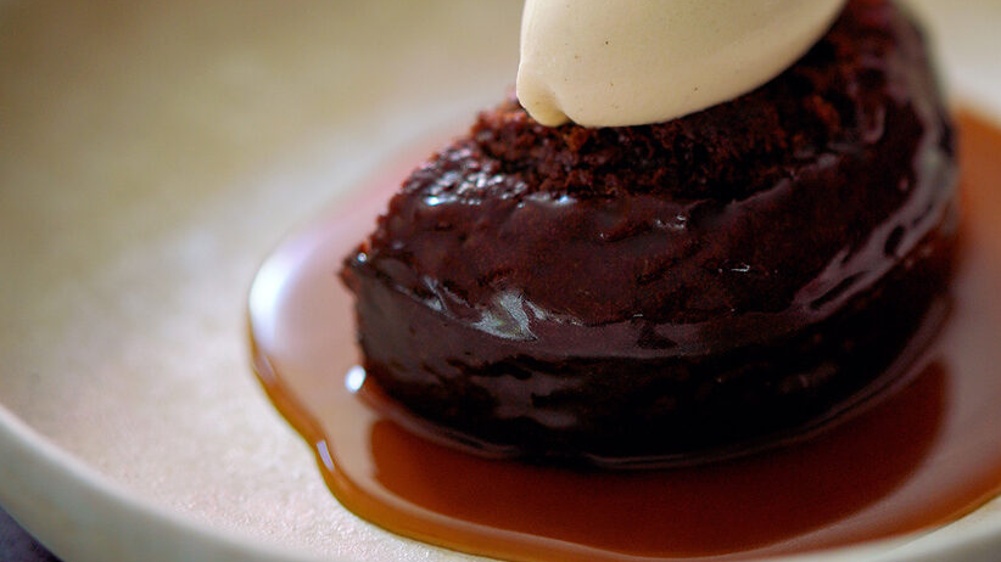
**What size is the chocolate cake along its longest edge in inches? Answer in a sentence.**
Along its longest axis, the chocolate cake measures 2.9 inches.

